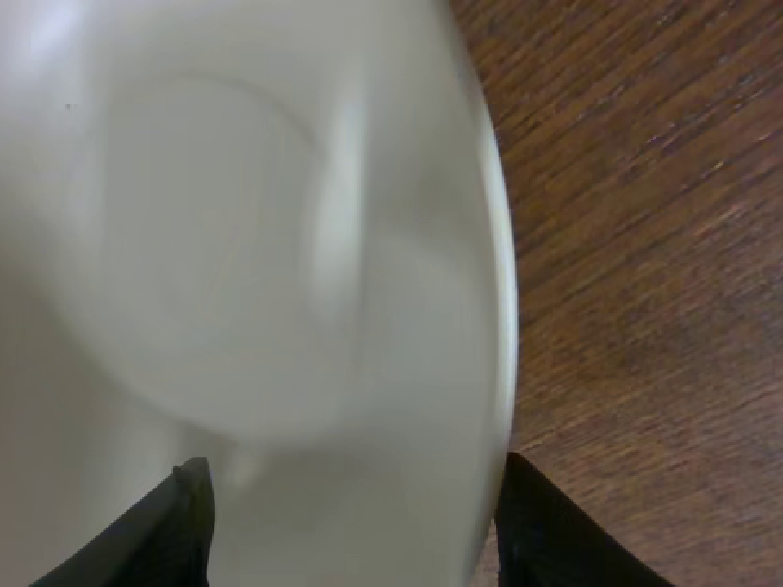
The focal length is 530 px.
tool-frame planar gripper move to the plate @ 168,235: Left: 5.0 centimetres, then up: 2.2 centimetres
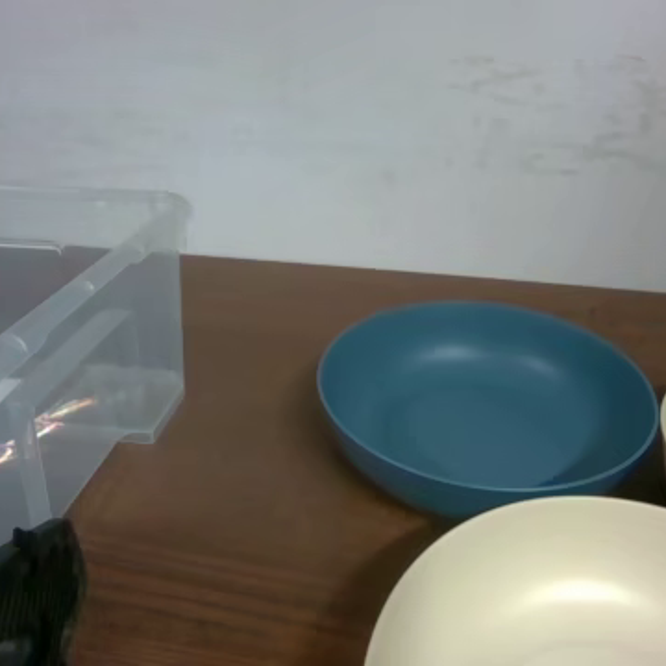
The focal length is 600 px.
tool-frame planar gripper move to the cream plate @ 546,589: Right: 7.9 centimetres, then down: 14.7 centimetres
